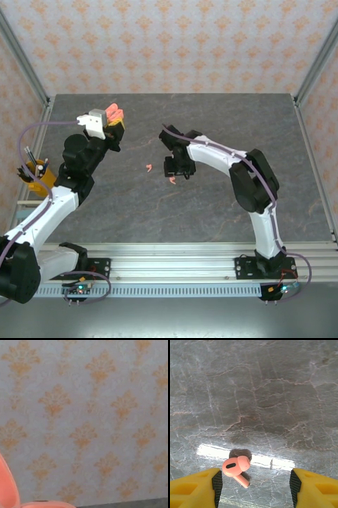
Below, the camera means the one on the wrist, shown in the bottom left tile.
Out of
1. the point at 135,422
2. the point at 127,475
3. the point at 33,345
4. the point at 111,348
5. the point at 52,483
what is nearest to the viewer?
the point at 33,345

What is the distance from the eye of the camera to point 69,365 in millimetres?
528

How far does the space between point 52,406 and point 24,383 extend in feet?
0.215

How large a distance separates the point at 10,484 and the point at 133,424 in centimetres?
56.1

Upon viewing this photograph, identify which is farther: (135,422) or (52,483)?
(135,422)

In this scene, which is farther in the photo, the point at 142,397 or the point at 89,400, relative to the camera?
the point at 142,397

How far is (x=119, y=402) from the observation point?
0.608 meters

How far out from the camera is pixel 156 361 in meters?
0.612

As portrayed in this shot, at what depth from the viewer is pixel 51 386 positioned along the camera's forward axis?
1.725 feet

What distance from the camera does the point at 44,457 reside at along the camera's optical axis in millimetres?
573

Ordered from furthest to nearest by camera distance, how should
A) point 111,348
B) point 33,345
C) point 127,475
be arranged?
point 127,475
point 111,348
point 33,345

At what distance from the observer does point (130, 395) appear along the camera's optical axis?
24.09 inches

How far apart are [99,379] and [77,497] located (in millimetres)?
243

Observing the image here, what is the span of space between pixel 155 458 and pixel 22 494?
0.303 m

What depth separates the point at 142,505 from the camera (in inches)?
28.43

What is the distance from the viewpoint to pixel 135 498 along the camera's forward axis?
739 millimetres

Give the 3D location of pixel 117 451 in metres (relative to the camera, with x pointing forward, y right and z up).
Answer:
(0.654, 0.065, -0.056)

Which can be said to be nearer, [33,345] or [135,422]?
[33,345]

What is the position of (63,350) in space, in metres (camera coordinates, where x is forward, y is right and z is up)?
(0.513, -0.033, 0.113)

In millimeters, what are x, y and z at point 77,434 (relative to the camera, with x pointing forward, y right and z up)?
(589, -13, -20)

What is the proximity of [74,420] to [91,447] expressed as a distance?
73 mm

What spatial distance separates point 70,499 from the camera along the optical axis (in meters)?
0.644

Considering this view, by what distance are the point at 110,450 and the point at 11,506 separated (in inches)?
21.78
